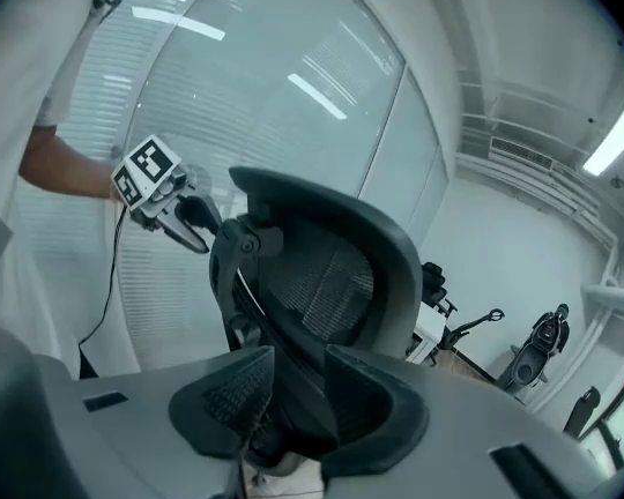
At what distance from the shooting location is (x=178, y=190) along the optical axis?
23.1cm

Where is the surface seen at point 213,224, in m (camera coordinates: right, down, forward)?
(-0.180, -0.047, 0.292)

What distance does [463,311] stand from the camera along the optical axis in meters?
1.96

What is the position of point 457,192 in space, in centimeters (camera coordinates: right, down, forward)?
(217.6, -88.0, 216.2)

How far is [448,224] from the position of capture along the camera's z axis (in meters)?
2.22

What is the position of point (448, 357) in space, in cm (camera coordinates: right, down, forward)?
(203.9, 155.0, 193.1)

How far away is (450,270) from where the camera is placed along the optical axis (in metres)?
2.17

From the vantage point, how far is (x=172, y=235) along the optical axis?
0.23 meters

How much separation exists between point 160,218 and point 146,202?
1.28 inches

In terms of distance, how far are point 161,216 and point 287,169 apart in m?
0.56

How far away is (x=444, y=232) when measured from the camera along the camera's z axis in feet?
7.39

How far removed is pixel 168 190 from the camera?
21.4cm

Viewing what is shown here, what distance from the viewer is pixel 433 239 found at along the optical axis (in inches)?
91.75

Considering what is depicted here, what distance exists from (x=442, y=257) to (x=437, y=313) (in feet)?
4.51

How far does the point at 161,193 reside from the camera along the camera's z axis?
205mm
